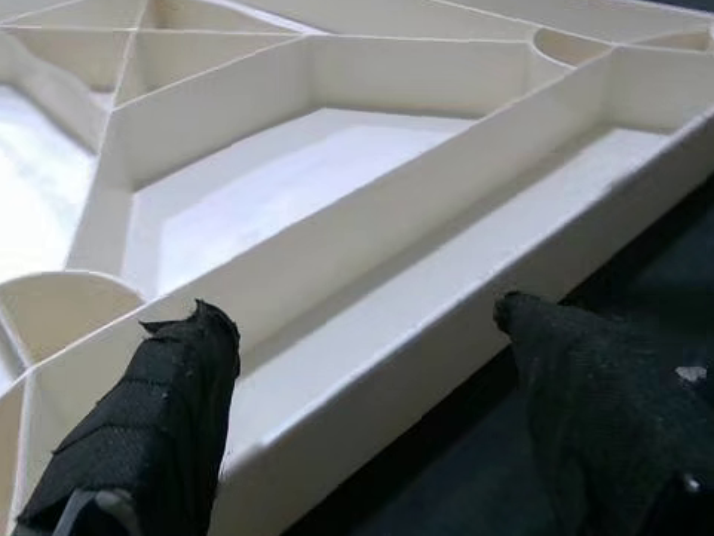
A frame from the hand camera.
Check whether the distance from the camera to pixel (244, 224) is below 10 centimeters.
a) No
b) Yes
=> a
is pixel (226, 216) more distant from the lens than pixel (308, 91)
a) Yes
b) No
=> b
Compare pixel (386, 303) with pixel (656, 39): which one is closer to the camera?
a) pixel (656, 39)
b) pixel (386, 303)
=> b
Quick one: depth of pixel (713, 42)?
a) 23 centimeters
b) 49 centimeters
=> a
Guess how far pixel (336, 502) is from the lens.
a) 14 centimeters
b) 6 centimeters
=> a
